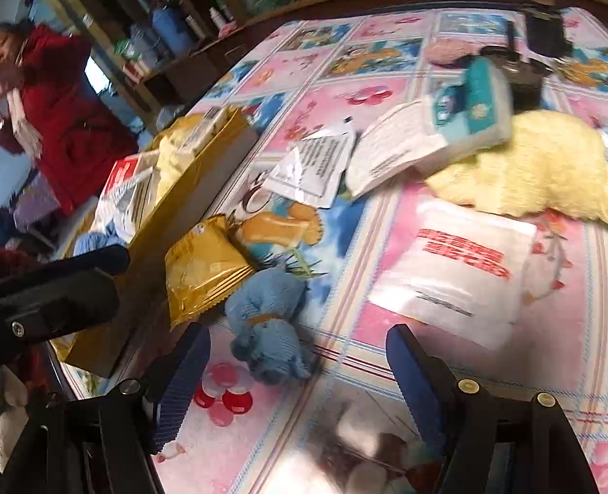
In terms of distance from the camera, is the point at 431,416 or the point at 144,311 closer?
the point at 431,416

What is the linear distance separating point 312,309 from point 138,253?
0.142m

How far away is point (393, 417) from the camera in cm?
11.6

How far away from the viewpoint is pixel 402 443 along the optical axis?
0.350ft

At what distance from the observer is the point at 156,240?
0.218 m

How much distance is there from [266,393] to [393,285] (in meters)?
0.088

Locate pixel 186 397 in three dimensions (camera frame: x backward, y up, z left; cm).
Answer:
(-8.7, -5.1, 4.0)

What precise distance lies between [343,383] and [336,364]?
11 millimetres

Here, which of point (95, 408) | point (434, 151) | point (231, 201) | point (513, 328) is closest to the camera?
point (95, 408)

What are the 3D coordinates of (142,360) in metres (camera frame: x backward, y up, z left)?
(-0.192, -0.088, 0.123)

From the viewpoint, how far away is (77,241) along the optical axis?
25.1 centimetres

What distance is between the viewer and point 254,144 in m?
0.297

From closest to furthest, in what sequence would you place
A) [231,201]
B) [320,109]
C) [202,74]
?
1. [231,201]
2. [320,109]
3. [202,74]

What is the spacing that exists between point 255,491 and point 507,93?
0.248 m

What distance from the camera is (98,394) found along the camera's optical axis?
18.9cm

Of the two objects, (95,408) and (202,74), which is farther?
(202,74)

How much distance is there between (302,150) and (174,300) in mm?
138

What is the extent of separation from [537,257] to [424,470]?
12.1cm

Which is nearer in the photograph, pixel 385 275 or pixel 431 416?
pixel 431 416

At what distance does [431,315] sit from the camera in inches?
5.17

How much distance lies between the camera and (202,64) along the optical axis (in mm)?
1298

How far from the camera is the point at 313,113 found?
28.7cm

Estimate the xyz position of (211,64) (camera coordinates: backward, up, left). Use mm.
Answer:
(-1280, 951, 474)
